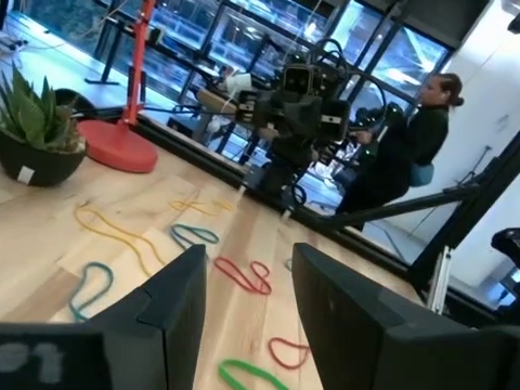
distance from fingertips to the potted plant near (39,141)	34.8 centimetres
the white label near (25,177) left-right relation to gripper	left
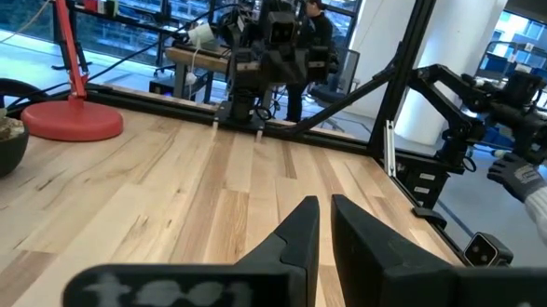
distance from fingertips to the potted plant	44.0 centimetres
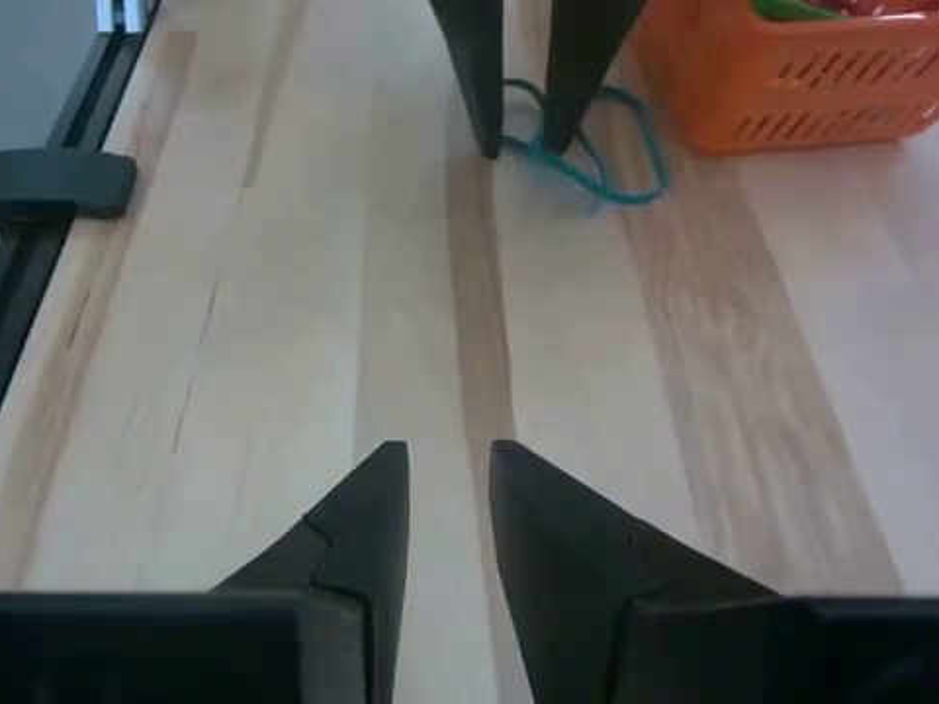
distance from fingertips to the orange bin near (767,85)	17.8 centimetres
